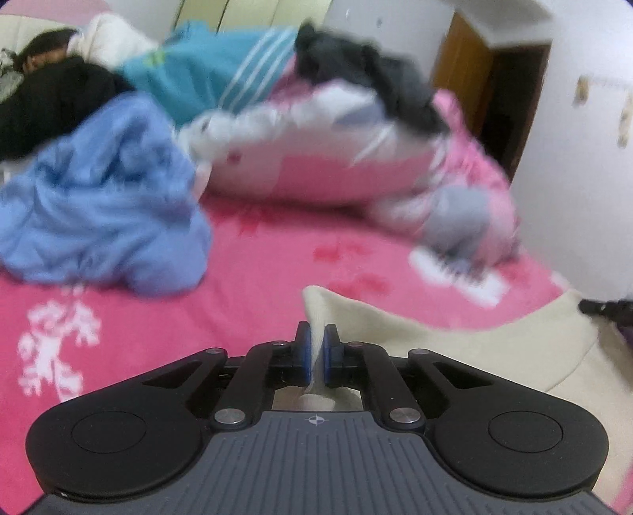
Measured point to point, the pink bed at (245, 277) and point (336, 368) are 8.9 in apart.
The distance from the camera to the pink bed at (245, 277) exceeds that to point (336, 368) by 8.2 in.
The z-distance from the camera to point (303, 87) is 19.4 in.
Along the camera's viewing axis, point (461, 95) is 81.2 in out.
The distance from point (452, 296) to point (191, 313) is 14.3 in.
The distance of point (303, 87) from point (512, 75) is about 99.1 in.
